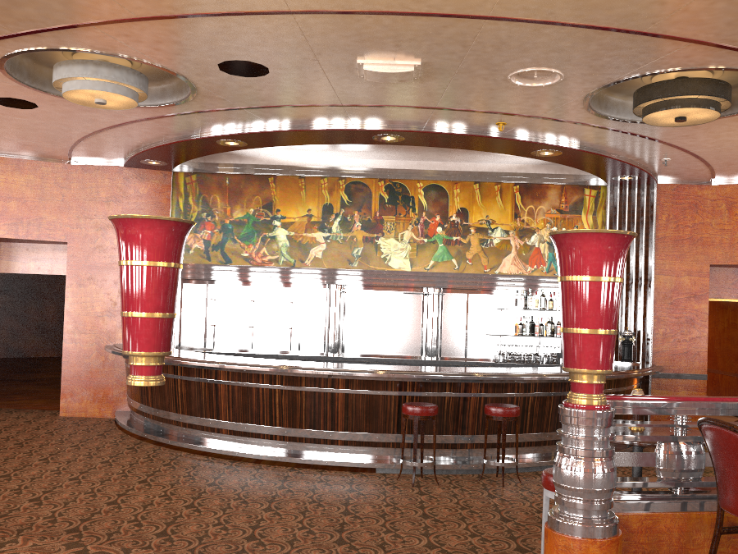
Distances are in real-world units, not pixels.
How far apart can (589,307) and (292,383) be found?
491 cm

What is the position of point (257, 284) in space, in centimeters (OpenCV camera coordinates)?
(-163, 11, 1070)

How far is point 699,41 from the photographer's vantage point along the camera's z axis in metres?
5.09

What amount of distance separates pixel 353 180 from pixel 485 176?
1.91 meters

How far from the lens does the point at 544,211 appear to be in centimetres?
1045

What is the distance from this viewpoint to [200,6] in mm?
4854

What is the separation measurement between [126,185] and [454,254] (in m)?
4.77

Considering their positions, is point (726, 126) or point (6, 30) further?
point (726, 126)

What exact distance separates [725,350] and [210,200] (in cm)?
955

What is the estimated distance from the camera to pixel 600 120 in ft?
23.7

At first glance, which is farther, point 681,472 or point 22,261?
point 22,261

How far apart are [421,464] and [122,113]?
4711 mm

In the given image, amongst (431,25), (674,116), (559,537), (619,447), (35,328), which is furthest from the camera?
(35,328)

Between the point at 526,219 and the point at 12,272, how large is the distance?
7.58 meters

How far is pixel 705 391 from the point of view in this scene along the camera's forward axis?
9.99 meters

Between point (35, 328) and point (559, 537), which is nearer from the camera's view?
point (559, 537)

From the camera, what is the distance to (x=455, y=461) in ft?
24.8

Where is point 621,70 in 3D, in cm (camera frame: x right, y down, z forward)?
(199, -163, 577)

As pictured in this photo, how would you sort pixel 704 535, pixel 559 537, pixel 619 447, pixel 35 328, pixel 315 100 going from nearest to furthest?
pixel 559 537, pixel 704 535, pixel 315 100, pixel 619 447, pixel 35 328

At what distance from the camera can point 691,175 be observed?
974 centimetres

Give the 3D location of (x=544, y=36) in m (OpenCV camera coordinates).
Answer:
(1.23, -1.68, 5.13)

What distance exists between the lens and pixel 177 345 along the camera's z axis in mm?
10705

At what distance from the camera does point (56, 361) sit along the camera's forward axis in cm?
1968
